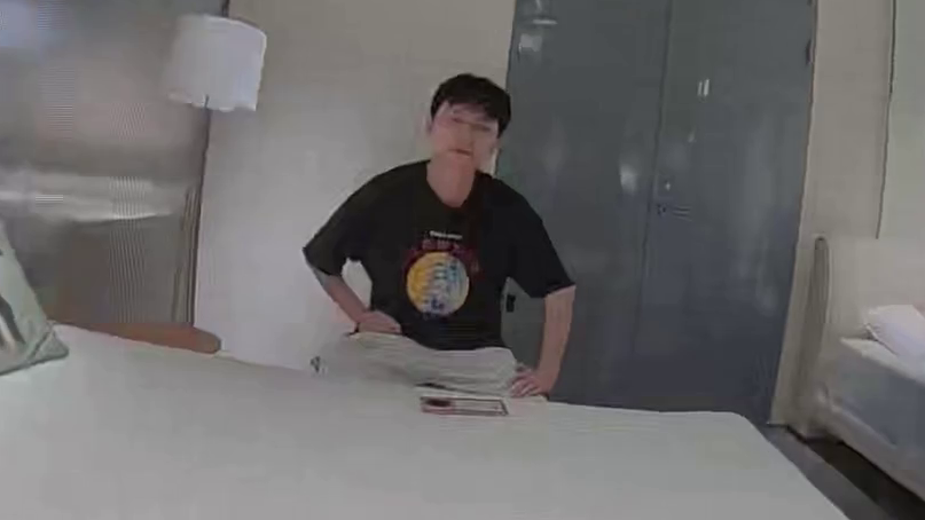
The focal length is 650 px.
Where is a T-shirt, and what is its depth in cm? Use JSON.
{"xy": [438, 265], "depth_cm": 163.6}
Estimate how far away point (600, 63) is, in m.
2.851
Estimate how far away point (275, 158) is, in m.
2.741
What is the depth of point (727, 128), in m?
2.910
